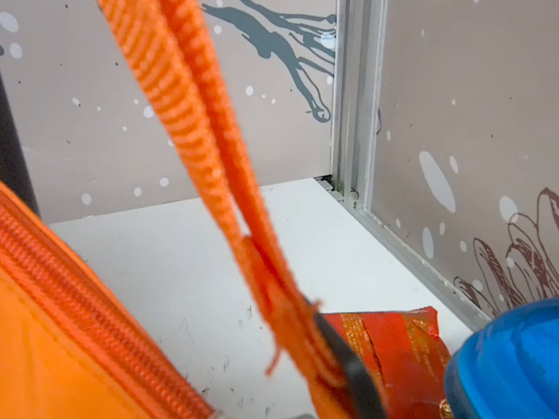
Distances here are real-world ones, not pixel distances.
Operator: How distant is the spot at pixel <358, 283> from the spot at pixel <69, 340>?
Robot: about 280 millimeters
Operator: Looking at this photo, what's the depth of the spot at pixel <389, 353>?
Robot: about 251 millimeters
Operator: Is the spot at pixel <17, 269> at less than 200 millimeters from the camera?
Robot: yes
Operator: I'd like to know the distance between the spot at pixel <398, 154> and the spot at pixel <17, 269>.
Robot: about 418 millimeters
